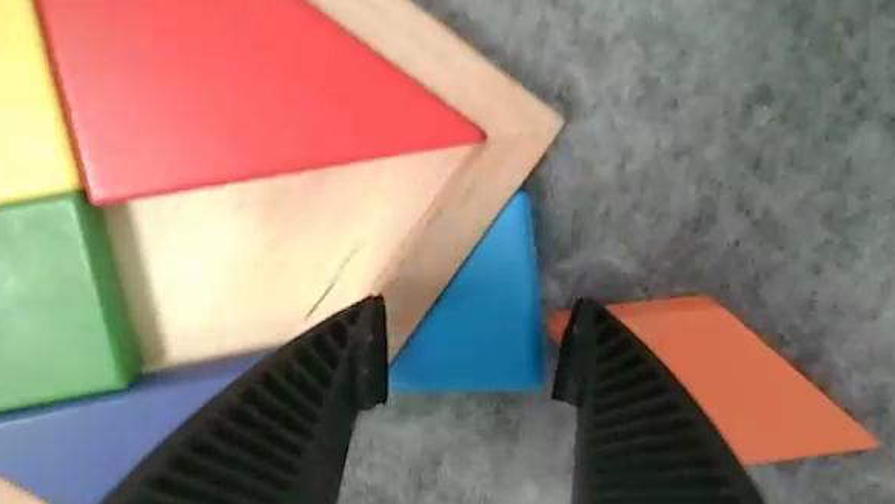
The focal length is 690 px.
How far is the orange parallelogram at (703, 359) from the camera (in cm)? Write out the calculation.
Real size ≈ 4.8 cm
Edge pixels: (636, 301), (815, 455)
Size in the image = sqrt((815 - 636)^2 + (455 - 301)^2) = 236 px
Depth = focal length * real size / size in the image = 690 * 4.8 / 236 = 14.0 cm
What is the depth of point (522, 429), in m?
0.142
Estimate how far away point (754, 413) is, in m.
0.137
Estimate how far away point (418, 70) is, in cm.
12.1
